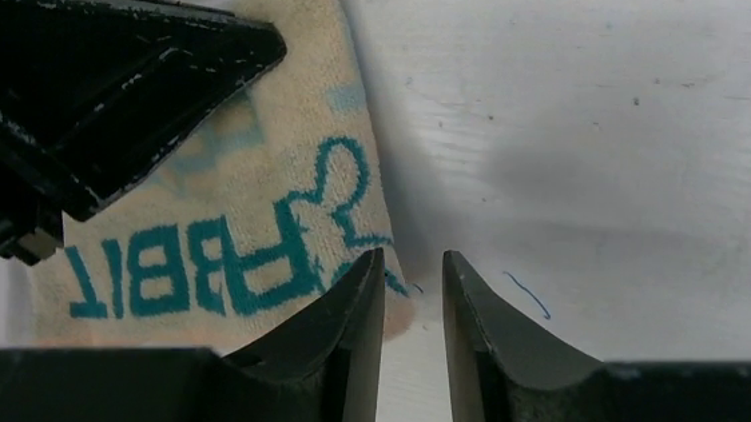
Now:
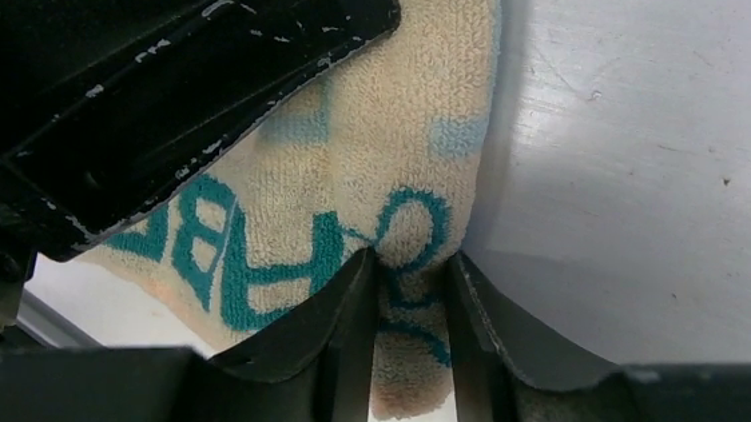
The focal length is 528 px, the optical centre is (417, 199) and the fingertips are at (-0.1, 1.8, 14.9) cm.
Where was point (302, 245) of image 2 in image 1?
[271, 226]
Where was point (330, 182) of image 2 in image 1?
[275, 171]
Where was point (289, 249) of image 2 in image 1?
[263, 232]
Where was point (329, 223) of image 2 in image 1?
[285, 207]
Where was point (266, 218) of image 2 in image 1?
[240, 212]
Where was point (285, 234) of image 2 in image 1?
[257, 221]
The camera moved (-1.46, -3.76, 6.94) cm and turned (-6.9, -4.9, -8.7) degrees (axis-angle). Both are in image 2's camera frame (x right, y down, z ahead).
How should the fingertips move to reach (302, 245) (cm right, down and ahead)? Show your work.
In image 1: (271, 226)
Lens distortion: small
With the camera's turn undone = (271, 226) rotated by (6.9, 4.9, 8.7) degrees = (321, 144)
Parallax in y = 144 - 245 = -101 px
Pixels from centre = 144 - 199 = -55 px
Depth = (focal length * move down - pixels from centre * move ahead) / parallax = (528 * (-3.76) - (-55) * 6.94) / (-101) = (-1985.28 - (-381.7)) / (-101) = -1603.58 / (-101) = 15.9 cm
Right of the camera = (x - centre x) * depth / focal length = (302 - 417) * 15.9 / 528 = -3.5 cm
Down from the camera = (y - centre y) * depth / focal length = (245 - 199) * 15.9 / 528 = 1.4 cm
Offset = (right, down, depth) - fingertips = (-3.5, 1.4, 15.9) - (-0.1, 1.8, 14.9) = (-3.4, -0.4, 1.0) cm
Between the fingers? maybe
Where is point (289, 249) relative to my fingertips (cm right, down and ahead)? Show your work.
In image 1: (263, 232)
Lens distortion: small
With the camera's turn undone = (263, 232) rotated by (6.9, 4.9, 8.7) degrees = (312, 149)
Parallax in y = 149 - 249 = -100 px
Pixels from centre = 149 - 199 = -50 px
Depth = (focal length * move down - pixels from centre * move ahead) / parallax = (528 * (-3.76) - (-50) * 6.94) / (-100) = (-1985.28 - (-347)) / (-100) = -1638.28 / (-100) = 16.4 cm
Right of the camera = (x - centre x) * depth / focal length = (289 - 417) * 16.4 / 528 = -4.0 cm
Down from the camera = (y - centre y) * depth / focal length = (249 - 199) * 16.4 / 528 = 1.6 cm
Offset = (right, down, depth) - fingertips = (-4.0, 1.6, 16.4) - (-0.1, 1.8, 14.9) = (-3.9, -0.2, 1.5) cm
Between the fingers? maybe
